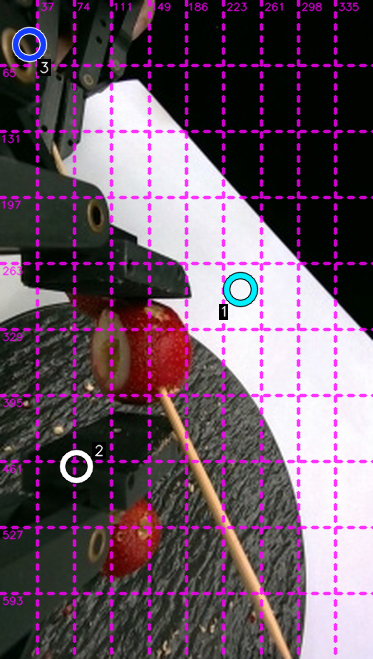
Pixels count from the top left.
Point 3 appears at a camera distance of 5.5 cm.
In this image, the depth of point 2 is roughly 7.3 cm.
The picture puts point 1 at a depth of 37.9 cm.
